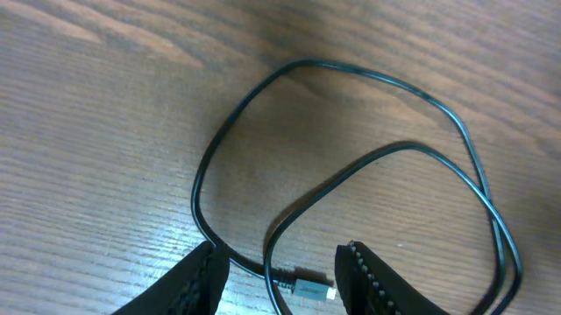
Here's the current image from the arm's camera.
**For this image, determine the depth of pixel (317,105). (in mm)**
Close to 184 millimeters.

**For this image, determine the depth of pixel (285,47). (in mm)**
Close to 183 millimeters.

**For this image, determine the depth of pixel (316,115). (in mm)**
Close to 183 millimeters.

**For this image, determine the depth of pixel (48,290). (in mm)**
Close to 156 millimeters.

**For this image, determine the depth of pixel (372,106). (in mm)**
Close to 189 millimeters.

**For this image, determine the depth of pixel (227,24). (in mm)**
Close to 179 millimeters.

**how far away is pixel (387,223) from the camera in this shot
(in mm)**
Depth: 186 millimeters.

